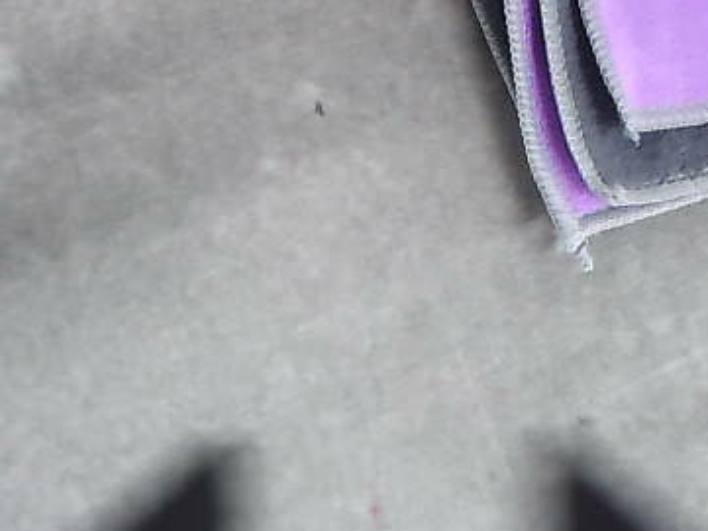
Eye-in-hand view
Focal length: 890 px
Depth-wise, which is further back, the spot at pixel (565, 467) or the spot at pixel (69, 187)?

spot at pixel (565, 467)

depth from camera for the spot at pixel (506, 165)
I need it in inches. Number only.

10.3

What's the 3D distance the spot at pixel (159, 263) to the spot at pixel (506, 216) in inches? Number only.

4.0

